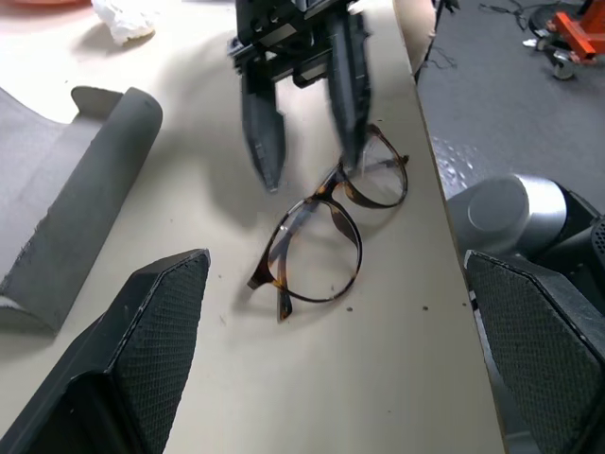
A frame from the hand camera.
distance camera to the spot at (78,115)	258 millimetres
distance camera to the spot at (321,393)	156 millimetres
measured depth of the spot at (150,325)	69 millimetres
